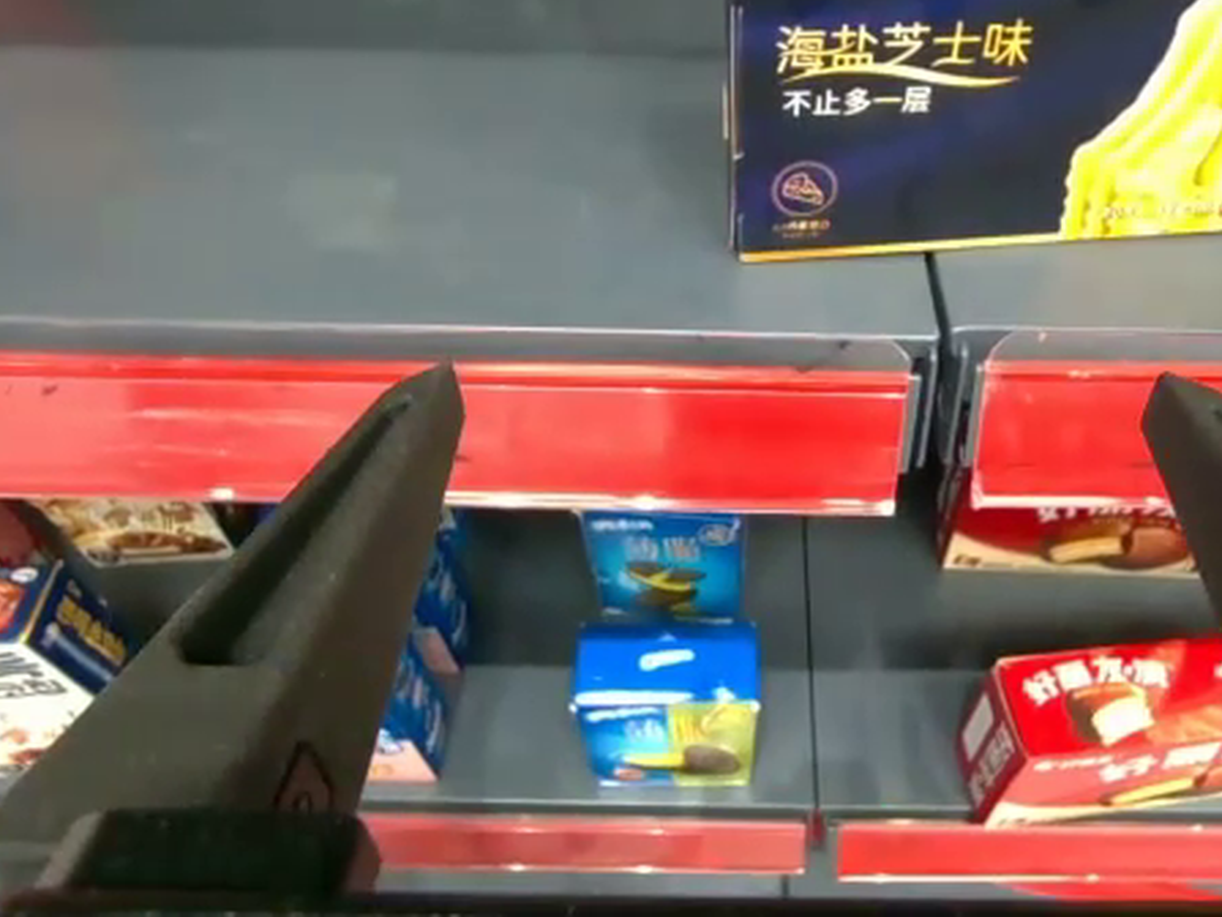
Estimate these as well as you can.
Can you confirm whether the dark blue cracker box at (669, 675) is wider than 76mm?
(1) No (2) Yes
(2)
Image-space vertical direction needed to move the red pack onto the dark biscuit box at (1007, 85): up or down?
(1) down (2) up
(2)
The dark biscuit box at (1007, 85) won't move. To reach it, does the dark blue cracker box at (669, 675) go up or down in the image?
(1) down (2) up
(2)
